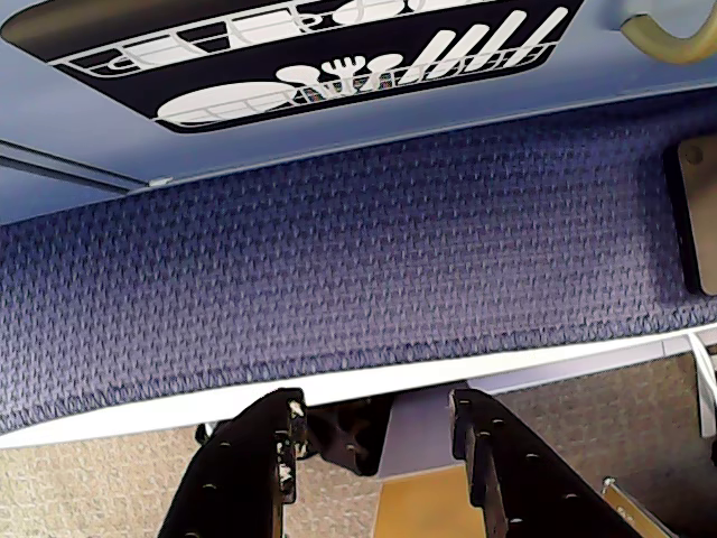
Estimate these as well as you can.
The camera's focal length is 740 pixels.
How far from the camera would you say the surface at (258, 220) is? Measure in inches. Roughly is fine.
10 inches

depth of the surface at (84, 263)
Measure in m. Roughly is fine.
0.25 meters

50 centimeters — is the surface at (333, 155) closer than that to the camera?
yep

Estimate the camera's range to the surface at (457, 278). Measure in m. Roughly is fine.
0.25 meters

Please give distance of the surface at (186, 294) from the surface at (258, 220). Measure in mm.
36 millimeters

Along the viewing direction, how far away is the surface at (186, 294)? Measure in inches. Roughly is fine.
10 inches

